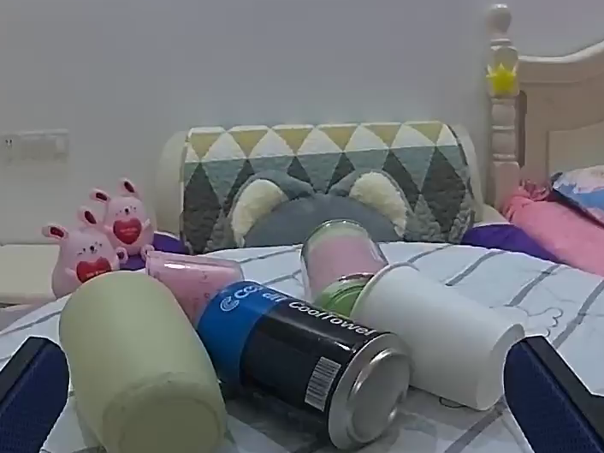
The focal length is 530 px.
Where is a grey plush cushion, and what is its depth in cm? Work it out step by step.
Pixel: (292, 221)
Edge pixels: (258, 221), (385, 217)
Apparent span = √((385 - 258)² + (221 - 217)²) = 127 px
Real span ≈ 25.6 cm
Distance = focal length × real span / apparent span = 530 × 25.6 / 127 = 106.8 cm
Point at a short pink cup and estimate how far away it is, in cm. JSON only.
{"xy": [192, 279], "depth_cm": 35.4}
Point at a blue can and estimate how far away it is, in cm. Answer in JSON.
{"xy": [325, 372], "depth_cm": 23.5}
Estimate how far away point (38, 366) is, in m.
0.10
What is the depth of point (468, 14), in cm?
126.2
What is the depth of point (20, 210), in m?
1.44
